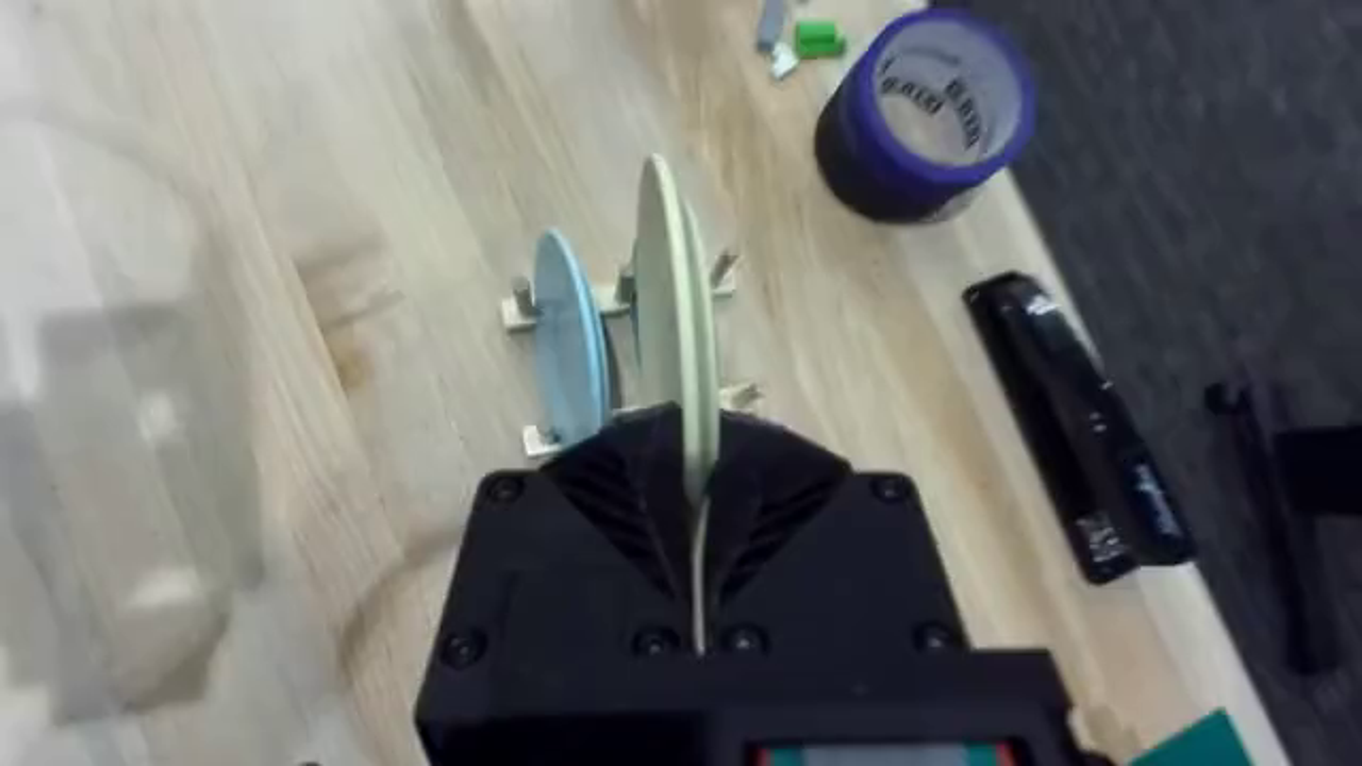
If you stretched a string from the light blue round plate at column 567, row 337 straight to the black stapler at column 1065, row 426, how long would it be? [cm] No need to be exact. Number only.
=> 28
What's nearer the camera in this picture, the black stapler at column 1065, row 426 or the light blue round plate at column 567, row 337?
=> light blue round plate
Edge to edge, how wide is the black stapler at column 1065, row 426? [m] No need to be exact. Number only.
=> 0.06
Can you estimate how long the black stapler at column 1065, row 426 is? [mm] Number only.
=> 169
